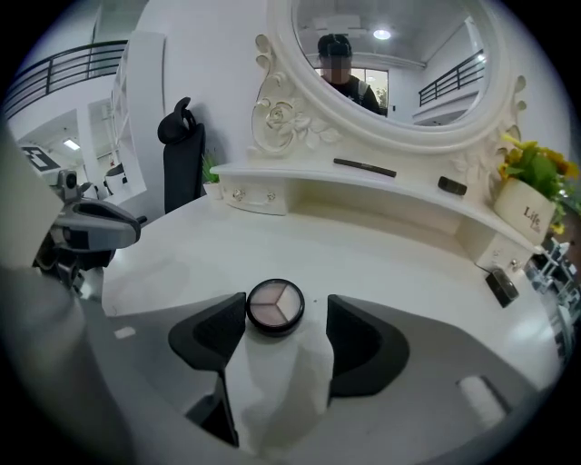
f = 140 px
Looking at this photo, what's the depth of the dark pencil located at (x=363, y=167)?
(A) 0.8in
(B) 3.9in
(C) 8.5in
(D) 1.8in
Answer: C
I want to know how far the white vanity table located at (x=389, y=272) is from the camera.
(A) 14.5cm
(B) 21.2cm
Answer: A
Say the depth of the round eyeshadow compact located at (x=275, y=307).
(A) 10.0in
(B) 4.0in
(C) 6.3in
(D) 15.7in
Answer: B
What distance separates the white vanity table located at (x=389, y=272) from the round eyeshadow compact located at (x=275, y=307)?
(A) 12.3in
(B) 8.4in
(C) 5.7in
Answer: C
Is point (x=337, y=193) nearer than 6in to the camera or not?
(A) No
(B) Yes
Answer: A
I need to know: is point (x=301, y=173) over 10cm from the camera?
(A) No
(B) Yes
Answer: B
